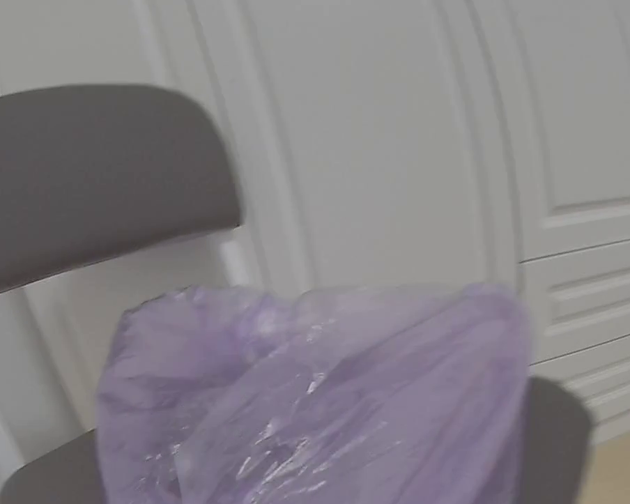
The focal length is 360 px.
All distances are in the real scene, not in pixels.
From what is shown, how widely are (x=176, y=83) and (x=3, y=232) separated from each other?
0.33 m

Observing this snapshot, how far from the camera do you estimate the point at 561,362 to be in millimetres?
601

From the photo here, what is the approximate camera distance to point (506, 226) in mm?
562

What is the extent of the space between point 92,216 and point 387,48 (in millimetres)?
457

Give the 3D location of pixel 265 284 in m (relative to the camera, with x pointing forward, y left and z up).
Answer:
(0.528, 0.072, -0.046)

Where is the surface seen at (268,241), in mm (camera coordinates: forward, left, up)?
(522, 65, 16)

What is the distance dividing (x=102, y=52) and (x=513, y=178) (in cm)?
63.6

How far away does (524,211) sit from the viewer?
1.848 ft

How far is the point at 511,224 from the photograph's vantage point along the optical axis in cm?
56.3

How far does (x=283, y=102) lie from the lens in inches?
20.06

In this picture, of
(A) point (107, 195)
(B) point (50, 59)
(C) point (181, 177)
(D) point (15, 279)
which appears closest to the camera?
(D) point (15, 279)

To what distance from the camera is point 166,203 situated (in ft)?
1.28

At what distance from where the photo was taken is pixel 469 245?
0.56 metres

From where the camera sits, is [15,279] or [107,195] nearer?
[15,279]

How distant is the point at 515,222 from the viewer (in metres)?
0.56

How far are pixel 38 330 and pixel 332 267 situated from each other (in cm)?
49.4

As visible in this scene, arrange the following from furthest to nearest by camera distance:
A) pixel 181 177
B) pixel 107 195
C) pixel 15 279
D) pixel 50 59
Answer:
1. pixel 50 59
2. pixel 181 177
3. pixel 107 195
4. pixel 15 279

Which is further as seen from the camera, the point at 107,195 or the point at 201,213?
the point at 201,213

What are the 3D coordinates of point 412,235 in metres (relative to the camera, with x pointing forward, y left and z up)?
(0.546, -0.142, 0.027)

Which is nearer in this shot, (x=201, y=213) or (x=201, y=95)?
(x=201, y=213)

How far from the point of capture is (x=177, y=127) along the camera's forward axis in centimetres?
41.8

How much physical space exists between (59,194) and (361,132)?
39.3cm

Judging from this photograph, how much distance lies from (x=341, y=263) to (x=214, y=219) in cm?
19.7
